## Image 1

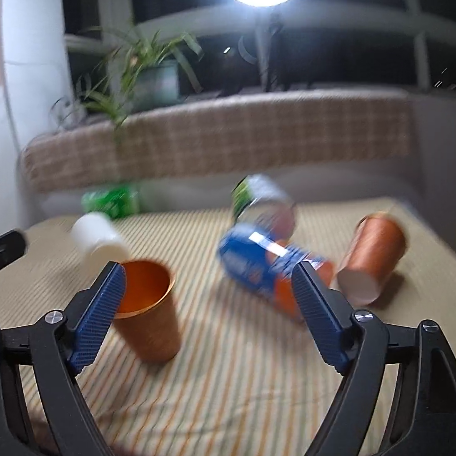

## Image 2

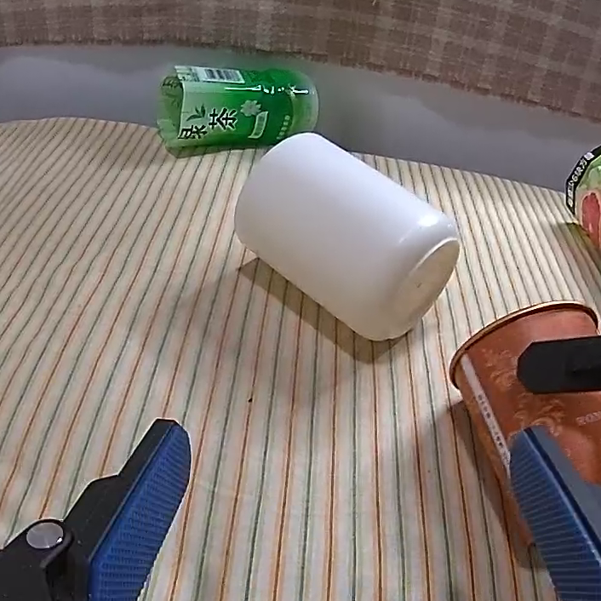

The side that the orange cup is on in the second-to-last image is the left.
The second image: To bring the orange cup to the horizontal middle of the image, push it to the left.
